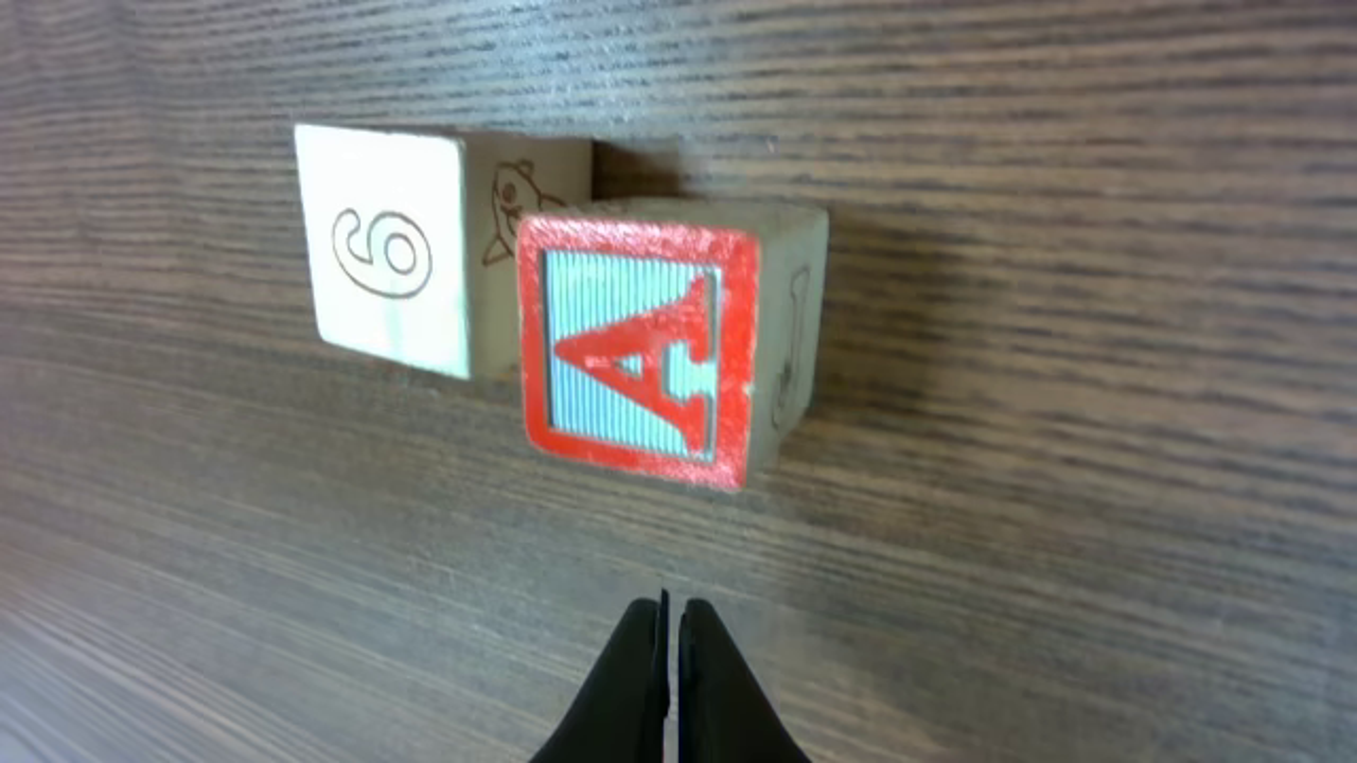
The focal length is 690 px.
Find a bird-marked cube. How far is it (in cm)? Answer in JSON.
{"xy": [416, 198], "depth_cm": 8.4}
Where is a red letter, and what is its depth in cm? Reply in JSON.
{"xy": [675, 321], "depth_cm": 7.4}
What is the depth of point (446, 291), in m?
0.086
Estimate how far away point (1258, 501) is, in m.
0.082
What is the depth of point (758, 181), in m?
0.095
